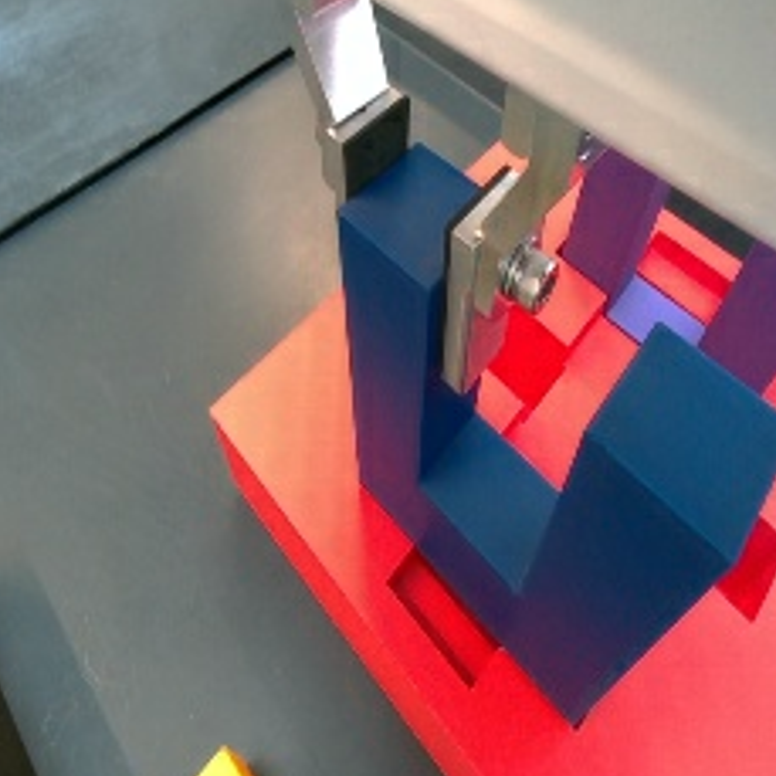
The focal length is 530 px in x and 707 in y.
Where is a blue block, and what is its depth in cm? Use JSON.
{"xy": [669, 482], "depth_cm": 10.4}
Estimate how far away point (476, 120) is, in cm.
40.3
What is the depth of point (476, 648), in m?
0.194
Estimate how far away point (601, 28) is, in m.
0.063
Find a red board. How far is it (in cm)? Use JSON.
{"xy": [720, 737], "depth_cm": 17.3}
